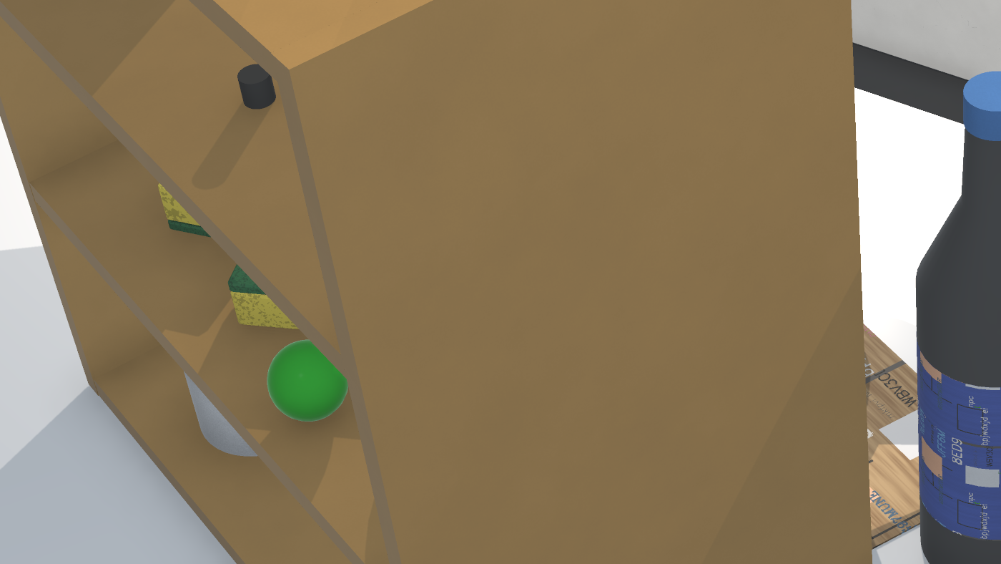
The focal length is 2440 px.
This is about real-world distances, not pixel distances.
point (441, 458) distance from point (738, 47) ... 215 millimetres
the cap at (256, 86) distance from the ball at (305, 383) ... 147 millimetres
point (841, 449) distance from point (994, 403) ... 78 millimetres
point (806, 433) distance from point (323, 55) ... 393 millimetres
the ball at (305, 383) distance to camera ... 1171 millimetres
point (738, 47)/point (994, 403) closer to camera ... Point (738, 47)
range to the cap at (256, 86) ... 1126 millimetres
